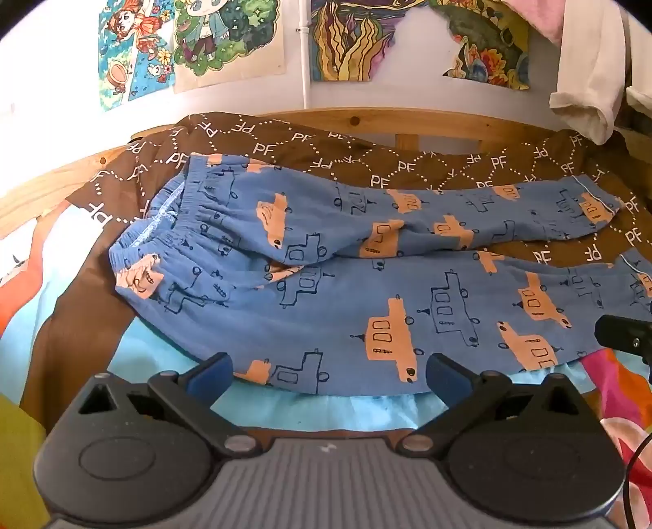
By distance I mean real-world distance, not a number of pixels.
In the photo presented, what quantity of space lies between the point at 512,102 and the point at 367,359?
699 millimetres

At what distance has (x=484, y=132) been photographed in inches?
20.34

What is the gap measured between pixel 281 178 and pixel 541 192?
1.343ft

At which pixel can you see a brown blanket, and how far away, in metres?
(309, 150), 0.445 metres

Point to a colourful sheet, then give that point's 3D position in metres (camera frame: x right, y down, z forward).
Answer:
[318, 411], at (-0.008, 0.091, 0.198)

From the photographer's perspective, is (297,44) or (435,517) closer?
(435,517)

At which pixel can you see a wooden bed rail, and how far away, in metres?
(407, 121), 0.521 metres

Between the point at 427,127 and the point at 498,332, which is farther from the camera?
the point at 427,127

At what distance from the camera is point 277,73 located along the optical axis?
1.709ft

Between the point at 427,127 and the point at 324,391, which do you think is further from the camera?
the point at 427,127

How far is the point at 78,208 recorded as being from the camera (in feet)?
0.676

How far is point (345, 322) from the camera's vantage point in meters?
0.269

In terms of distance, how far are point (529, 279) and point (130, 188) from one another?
47.9cm

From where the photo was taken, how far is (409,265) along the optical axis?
12.35 inches

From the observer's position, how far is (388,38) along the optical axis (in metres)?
0.477

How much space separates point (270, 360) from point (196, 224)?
0.161 metres

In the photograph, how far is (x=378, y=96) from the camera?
0.551 metres

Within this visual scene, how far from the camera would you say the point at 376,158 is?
1.623 ft

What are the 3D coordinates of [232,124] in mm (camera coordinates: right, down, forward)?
(-162, -264, 440)

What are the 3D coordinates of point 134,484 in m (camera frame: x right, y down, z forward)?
(-0.037, 0.038, 0.038)
